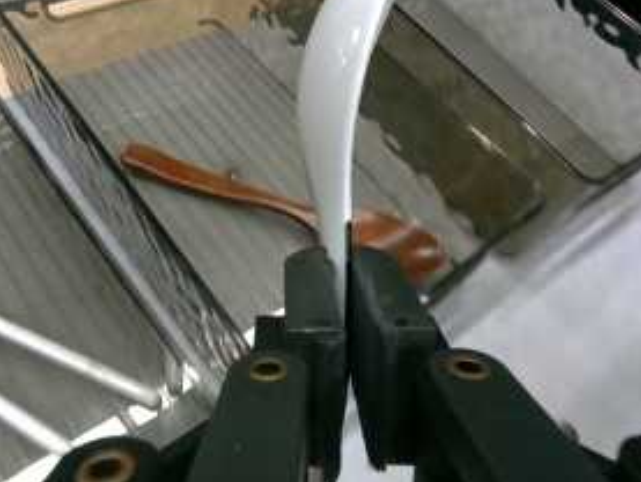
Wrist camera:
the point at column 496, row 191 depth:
25 centimetres
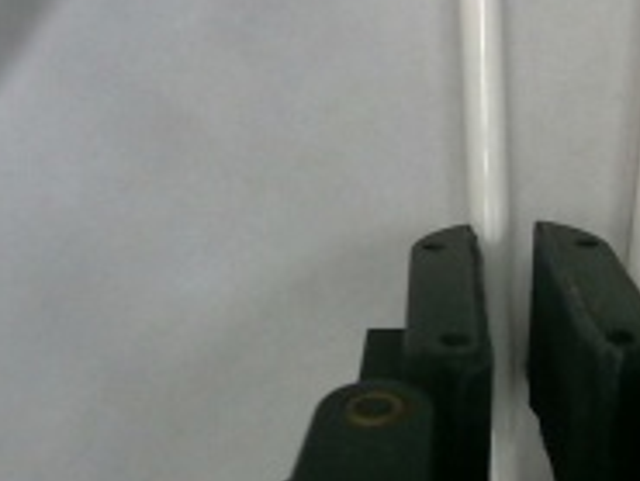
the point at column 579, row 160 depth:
11 centimetres
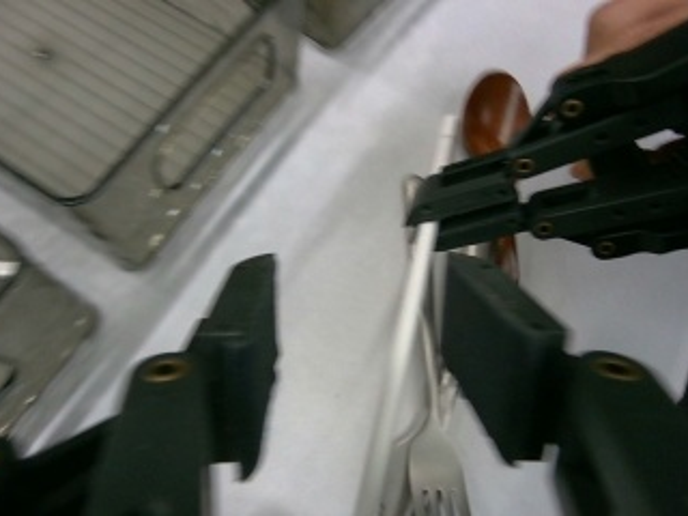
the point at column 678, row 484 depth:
5 centimetres
